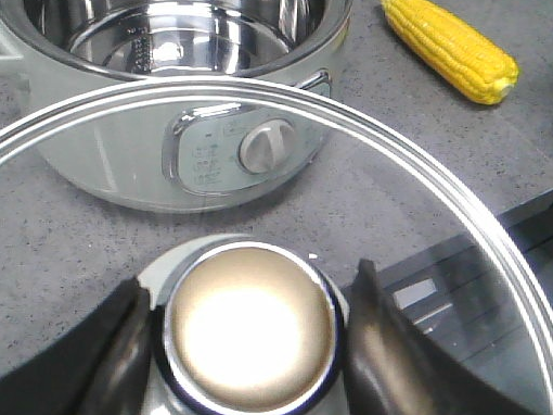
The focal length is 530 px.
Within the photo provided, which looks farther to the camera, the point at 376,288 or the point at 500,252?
the point at 500,252

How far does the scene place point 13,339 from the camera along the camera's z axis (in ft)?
1.078

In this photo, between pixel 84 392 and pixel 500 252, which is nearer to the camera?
pixel 84 392

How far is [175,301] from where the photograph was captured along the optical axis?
0.379 feet

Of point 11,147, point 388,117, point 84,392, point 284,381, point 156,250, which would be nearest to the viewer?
point 84,392

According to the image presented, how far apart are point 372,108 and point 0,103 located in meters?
0.331

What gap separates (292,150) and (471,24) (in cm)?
36.9

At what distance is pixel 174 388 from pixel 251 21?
41.7 centimetres

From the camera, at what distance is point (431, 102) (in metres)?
0.512

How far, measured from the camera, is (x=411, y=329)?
0.098 metres

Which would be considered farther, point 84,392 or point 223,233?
point 223,233

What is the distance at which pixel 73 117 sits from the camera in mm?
197

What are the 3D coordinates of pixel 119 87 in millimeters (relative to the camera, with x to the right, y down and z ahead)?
(-61, -46, 204)

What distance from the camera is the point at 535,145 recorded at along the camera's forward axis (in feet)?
1.593

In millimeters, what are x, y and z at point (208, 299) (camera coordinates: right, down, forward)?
(-15, 20, 117)

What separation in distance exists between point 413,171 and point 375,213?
8.41 inches

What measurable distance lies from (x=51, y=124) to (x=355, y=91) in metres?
0.367

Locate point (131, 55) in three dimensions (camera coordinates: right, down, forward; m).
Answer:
(-0.128, -0.134, 0.468)

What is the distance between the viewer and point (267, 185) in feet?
1.213

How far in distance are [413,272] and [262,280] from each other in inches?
11.96

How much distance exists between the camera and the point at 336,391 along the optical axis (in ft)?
0.389

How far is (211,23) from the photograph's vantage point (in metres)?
0.479

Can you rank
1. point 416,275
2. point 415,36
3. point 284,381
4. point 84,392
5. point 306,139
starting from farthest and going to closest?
point 415,36 > point 416,275 > point 306,139 > point 284,381 > point 84,392
